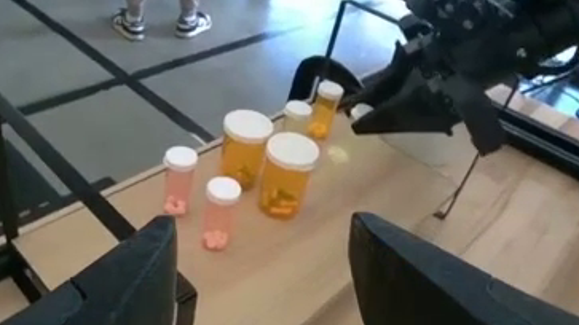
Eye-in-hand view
camera depth of the spot at <501, 62>: 0.42 meters.
distance camera to the spot at <522, 155>: 0.76 meters.
the spot at <27, 179> camera range: 1.63 meters.
